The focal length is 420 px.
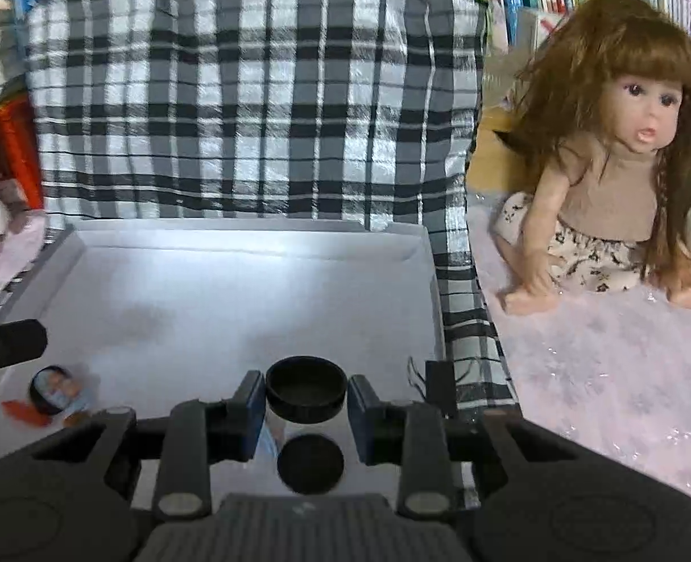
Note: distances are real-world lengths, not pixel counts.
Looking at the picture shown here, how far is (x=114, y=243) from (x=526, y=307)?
0.337 m

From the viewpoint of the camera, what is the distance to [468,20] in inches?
10.00

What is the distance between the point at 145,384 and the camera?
0.784 feet

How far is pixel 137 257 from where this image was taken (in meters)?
0.324

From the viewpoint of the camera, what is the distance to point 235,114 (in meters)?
0.309

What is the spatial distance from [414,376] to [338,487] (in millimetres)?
80

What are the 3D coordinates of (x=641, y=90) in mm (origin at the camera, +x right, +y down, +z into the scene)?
(203, -125, 212)

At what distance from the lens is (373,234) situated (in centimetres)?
31.2

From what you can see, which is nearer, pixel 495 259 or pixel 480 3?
pixel 480 3

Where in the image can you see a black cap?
(306, 389)

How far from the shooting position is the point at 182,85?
0.954ft

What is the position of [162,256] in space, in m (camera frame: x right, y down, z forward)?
(-0.149, -0.020, 0.323)

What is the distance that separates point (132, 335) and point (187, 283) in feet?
0.194

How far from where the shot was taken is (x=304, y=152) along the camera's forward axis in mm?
322

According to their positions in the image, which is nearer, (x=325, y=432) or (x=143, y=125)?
(x=325, y=432)

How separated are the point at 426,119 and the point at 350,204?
0.306ft

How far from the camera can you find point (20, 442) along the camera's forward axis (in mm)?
196

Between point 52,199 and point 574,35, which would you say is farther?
point 52,199
